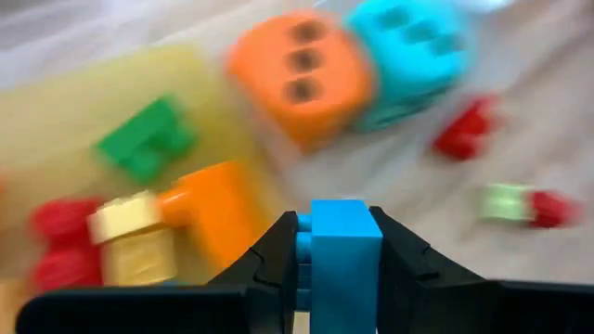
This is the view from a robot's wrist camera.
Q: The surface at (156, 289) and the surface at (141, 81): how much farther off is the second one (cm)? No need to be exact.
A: 22 centimeters
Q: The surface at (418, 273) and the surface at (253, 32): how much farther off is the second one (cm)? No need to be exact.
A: 13 centimeters
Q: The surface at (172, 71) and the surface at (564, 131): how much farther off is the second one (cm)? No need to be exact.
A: 7 centimeters
